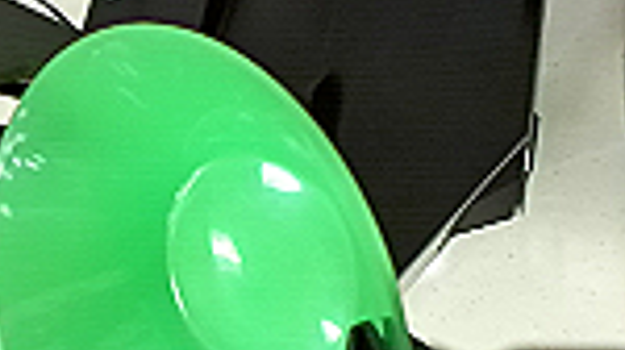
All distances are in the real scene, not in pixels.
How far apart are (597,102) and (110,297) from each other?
0.72 m

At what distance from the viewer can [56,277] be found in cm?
17.2

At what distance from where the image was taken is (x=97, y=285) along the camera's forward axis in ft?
0.58

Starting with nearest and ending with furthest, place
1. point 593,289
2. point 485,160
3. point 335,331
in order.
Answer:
point 335,331 → point 485,160 → point 593,289

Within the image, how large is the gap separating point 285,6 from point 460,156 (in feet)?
1.06

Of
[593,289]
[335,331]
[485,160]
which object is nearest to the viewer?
[335,331]

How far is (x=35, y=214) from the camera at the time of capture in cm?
17.0

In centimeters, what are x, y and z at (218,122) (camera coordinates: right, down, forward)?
(-3.8, -2.2, 15.6)

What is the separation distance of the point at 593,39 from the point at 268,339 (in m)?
0.71

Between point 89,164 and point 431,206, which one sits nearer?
point 89,164

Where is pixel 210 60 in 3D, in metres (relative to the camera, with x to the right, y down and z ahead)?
(-0.035, -0.039, 0.131)

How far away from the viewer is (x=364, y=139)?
403 mm

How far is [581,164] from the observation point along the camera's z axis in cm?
60.0

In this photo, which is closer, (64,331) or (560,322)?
(64,331)

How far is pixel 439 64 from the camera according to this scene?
39.4 centimetres

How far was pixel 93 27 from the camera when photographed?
0.58 m

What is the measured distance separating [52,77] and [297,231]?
0.379 feet

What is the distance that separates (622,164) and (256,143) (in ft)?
2.20

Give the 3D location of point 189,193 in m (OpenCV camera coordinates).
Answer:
(-0.058, 0.009, 0.179)

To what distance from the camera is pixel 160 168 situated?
17.6cm

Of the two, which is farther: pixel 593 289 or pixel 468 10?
pixel 593 289

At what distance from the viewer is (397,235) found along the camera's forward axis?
1.206 ft

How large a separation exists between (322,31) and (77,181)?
1.260 ft
